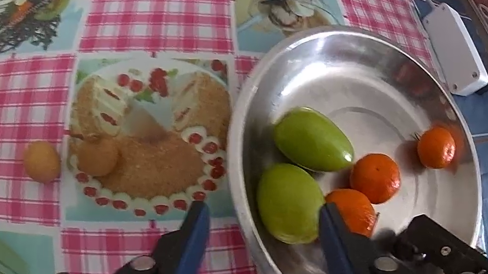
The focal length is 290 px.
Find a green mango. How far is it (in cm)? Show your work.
Position in the image: (307, 137)
Edges: (284, 115), (341, 169)
Span in the image = sqrt((341 - 284)^2 + (169 - 115)^2) = 79 px
True span: about 5.0 cm
Depth = focal length * true span / span in the image = 290 * 5.0 / 79 = 18.4 cm
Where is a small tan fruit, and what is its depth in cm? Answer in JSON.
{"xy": [41, 160], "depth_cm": 13.3}
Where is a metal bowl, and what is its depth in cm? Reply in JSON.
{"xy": [378, 94], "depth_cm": 24.5}
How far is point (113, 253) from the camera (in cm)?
14.5
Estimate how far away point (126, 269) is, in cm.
7.0
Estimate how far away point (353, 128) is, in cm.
22.7
